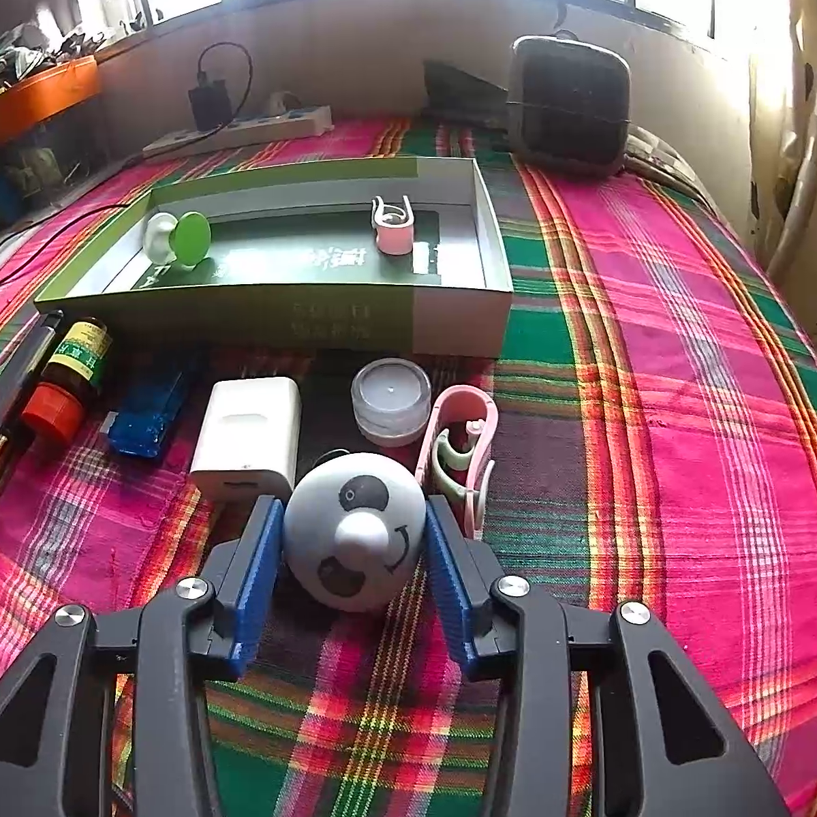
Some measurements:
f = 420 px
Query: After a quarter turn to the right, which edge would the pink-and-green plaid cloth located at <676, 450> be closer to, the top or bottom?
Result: bottom
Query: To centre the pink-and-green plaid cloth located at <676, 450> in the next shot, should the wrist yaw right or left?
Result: right
